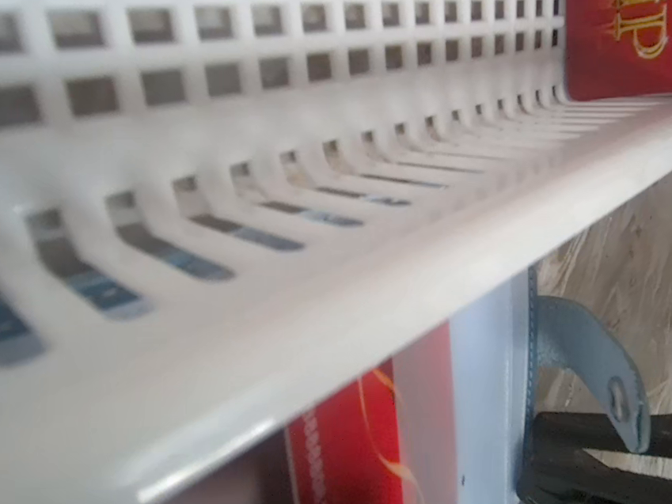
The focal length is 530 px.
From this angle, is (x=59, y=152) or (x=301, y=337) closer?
(x=301, y=337)

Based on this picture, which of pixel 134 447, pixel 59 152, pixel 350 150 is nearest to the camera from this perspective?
pixel 134 447

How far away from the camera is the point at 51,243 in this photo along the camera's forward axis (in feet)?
0.234

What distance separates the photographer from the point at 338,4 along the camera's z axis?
9.5cm

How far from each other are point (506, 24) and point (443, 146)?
0.134 ft

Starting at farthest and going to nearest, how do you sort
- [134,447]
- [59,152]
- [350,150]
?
[350,150] > [59,152] > [134,447]

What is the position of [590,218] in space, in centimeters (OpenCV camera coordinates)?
(4.0, -0.5, 8.2)

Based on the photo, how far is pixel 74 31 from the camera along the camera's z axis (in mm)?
70

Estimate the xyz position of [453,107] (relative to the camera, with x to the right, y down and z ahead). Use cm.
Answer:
(2.7, -3.0, 12.1)

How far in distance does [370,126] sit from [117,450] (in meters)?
0.079

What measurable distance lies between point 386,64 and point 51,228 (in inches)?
2.69

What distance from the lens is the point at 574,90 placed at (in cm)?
14.9

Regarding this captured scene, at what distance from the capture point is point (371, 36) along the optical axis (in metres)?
0.101

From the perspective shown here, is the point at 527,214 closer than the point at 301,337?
No

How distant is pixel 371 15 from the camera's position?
0.331 feet

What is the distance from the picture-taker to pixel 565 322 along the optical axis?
14.6cm

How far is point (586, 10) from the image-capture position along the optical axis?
0.462ft

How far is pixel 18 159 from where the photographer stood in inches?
2.64

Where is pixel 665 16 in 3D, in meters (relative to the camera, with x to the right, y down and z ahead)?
(0.082, -0.055, 0.130)

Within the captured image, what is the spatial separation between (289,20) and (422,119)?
37 mm

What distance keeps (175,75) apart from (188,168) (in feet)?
0.041

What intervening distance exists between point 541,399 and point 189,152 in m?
0.141

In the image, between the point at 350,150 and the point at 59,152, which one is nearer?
the point at 59,152
